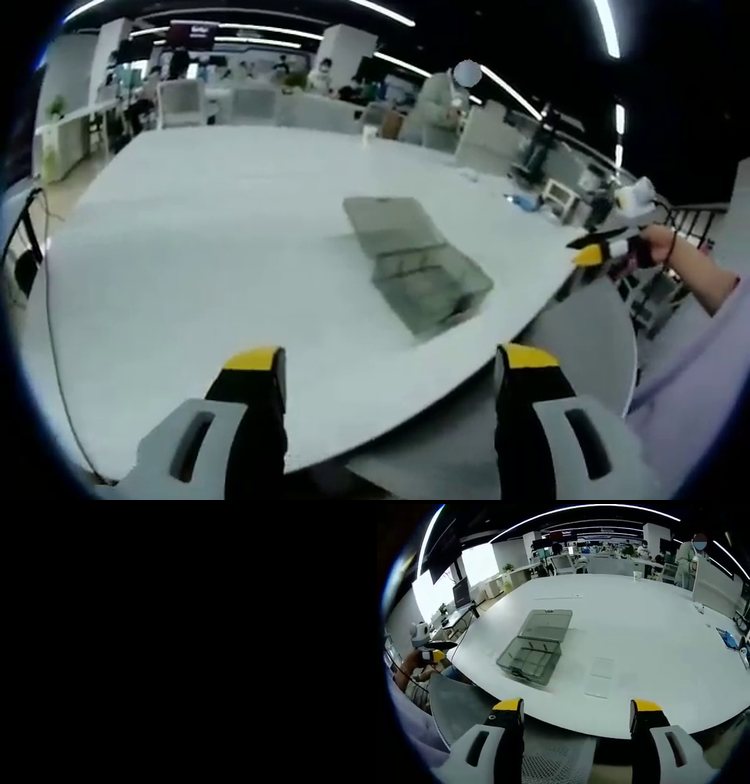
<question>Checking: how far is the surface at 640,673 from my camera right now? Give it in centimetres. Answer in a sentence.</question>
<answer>The camera is separated from the surface at 640,673 by 27.4 centimeters.</answer>
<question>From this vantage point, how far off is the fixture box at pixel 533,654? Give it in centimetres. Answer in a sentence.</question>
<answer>The fixture box at pixel 533,654 is at a depth of 36.9 centimeters.</answer>
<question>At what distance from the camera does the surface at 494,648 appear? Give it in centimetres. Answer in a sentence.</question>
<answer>From the viewpoint of this photo, the surface at 494,648 is 42.5 centimeters away.</answer>
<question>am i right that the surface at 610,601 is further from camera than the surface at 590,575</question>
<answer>no</answer>
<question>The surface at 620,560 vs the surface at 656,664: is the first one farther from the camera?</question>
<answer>yes</answer>
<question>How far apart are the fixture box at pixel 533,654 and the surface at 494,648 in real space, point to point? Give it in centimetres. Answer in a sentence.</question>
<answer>The straight-line distance between the fixture box at pixel 533,654 and the surface at 494,648 is 20.4 centimeters.</answer>
